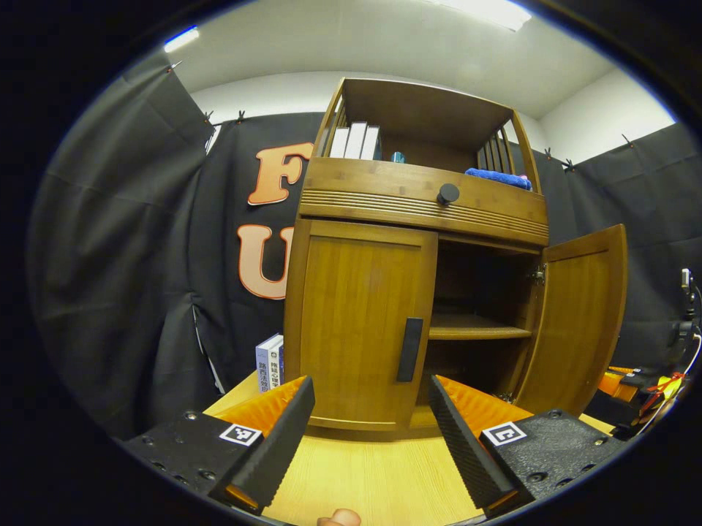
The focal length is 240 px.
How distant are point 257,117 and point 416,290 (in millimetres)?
1228

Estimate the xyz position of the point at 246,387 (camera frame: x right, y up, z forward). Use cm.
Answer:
(-38.5, -49.6, 66.4)

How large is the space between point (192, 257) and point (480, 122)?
4.228 feet

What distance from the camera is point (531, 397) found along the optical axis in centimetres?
32.4

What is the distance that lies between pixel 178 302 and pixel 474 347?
116.2 cm

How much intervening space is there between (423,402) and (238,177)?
119.5 cm

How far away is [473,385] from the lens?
0.63 meters

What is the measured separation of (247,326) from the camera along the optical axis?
90.1 centimetres

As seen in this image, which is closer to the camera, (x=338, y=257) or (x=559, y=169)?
(x=338, y=257)

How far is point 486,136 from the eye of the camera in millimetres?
678

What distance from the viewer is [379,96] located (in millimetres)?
600

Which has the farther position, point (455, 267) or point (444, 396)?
point (455, 267)

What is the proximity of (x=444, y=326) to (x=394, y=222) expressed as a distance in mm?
305

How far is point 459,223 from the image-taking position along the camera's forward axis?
0.42m

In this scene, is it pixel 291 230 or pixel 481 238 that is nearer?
pixel 481 238

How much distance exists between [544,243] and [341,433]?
734 millimetres

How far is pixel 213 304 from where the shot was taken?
873 mm

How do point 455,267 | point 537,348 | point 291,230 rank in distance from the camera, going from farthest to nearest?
1. point 291,230
2. point 455,267
3. point 537,348

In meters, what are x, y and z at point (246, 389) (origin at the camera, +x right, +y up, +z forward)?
(-0.380, -0.495, 0.652)

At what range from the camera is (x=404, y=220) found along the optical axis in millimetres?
424

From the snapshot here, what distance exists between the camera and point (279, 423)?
0.08 meters

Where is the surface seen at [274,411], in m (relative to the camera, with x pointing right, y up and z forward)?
(-0.042, -0.087, 0.094)

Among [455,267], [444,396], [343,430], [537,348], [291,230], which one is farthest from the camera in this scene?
[291,230]
